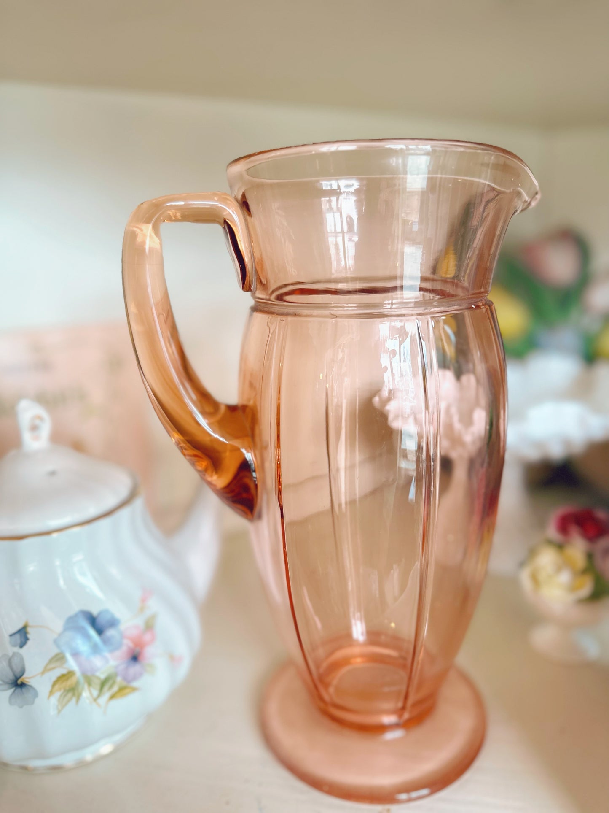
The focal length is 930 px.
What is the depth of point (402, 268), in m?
0.323
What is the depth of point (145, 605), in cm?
36.7
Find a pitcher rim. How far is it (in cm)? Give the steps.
Location: (382, 143)
Edge pixels: (229, 163), (529, 167)
Span in the image = sqrt((529 - 229)^2 + (167 - 163)^2) = 300 px
True span ≈ 10.0 cm
Distance from the camera = focal length * true span / span in the image = 930 * 10.0 / 300 = 31.0 cm
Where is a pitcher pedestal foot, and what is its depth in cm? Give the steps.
Location: (374, 751)
Edge pixels: (265, 736), (479, 748)
Span in the image = sqrt((479 - 265)^2 + (748 - 736)^2) = 214 px
True span ≈ 8.5 cm
Distance from the camera = focal length * true span / span in the image = 930 * 8.5 / 214 = 36.9 cm
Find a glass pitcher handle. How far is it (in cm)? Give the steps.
Location: (166, 353)
Edge pixels: (159, 199), (237, 511)
Span in the image = sqrt((237 - 159)^2 + (511 - 199)^2) = 322 px
True span ≈ 11.8 cm
Distance from the camera = focal length * true span / span in the image = 930 * 11.8 / 322 = 34.1 cm
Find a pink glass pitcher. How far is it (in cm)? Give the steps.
Location: (352, 432)
Edge pixels: (333, 144), (382, 798)
Span in the image = sqrt((382 - 333)^2 + (798 - 144)^2) = 656 px
True span ≈ 24.1 cm
Distance from the camera = focal length * true span / span in the image = 930 * 24.1 / 656 = 34.2 cm
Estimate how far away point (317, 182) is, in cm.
31.2
